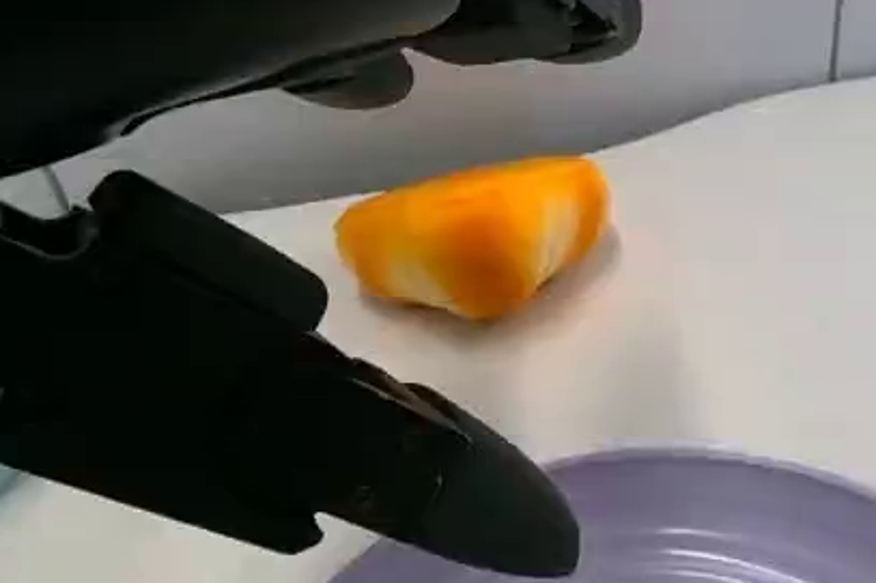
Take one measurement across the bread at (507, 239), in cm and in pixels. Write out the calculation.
Real span ≈ 9.8 cm
Endpoints: (352, 271), (607, 220)
Span in pixels = √((607 − 352)² + (271 − 220)²) = 260 px
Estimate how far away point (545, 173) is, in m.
0.312
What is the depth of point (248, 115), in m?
0.424
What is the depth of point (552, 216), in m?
0.296
